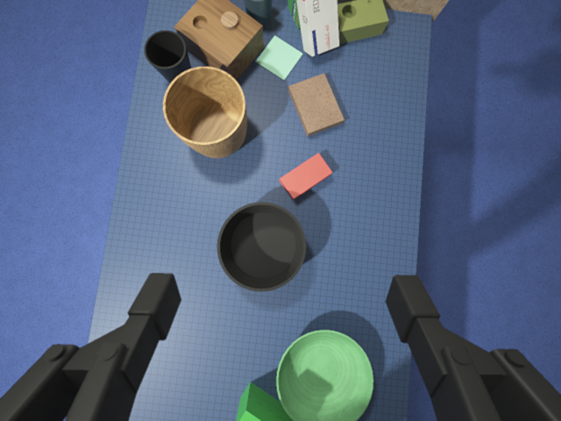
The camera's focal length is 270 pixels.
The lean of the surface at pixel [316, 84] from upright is 90 deg.
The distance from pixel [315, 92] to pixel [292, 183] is 185 mm.
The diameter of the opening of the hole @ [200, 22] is 26 mm.
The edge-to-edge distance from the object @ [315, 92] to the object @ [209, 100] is 99 mm.
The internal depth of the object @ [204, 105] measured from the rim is 98 mm.
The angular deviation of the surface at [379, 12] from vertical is 90 deg.
